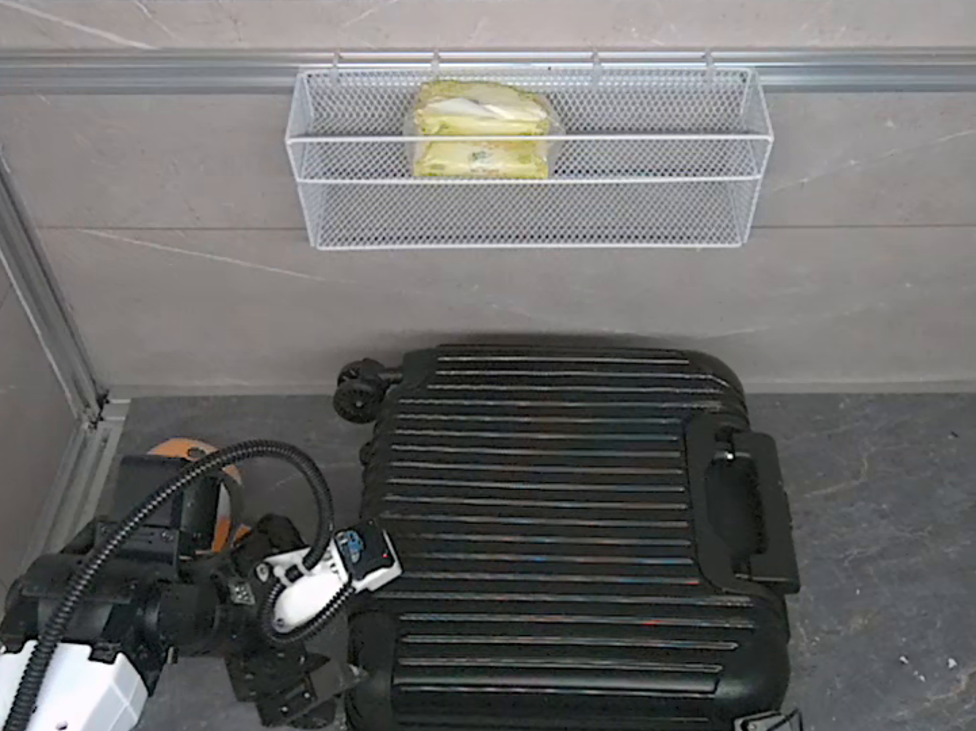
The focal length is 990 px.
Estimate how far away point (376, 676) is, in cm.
75.0
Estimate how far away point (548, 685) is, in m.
0.745
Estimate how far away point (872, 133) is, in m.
0.984
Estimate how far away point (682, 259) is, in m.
1.112
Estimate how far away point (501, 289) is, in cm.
116.4
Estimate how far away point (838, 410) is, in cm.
122.6
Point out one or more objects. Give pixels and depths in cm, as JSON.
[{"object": "white wire mesh basket", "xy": [433, 159], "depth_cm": 88.1}]
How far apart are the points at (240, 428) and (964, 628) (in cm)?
85.1
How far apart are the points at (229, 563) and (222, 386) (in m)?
0.609
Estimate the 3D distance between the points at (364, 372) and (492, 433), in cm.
16.3
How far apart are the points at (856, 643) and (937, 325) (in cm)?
43.2
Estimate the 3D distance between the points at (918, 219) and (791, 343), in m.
0.199
